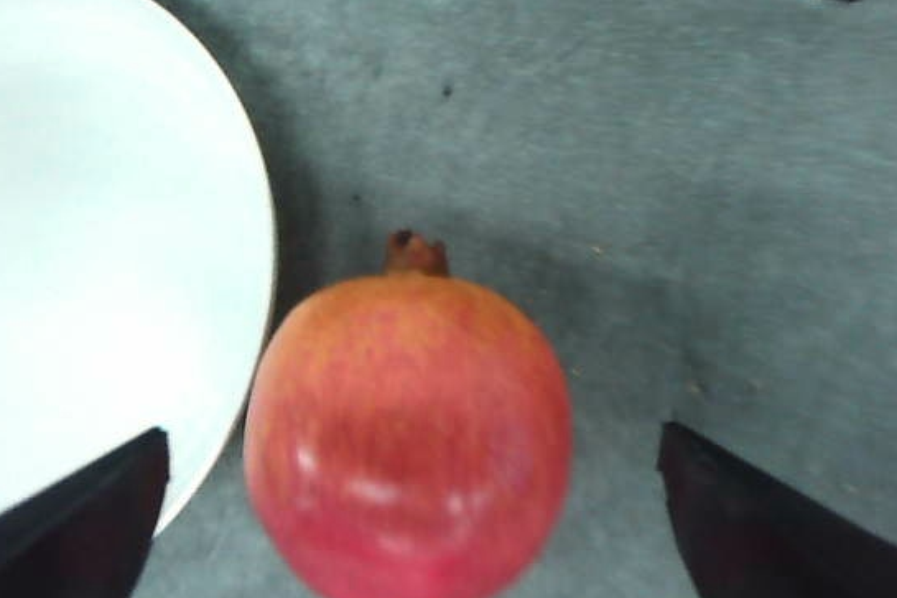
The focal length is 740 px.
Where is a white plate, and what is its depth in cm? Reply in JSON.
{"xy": [38, 241], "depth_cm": 24.8}
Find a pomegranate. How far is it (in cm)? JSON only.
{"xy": [407, 447], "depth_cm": 14.4}
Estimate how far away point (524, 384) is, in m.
0.15
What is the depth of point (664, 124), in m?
0.21
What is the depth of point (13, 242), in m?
0.25
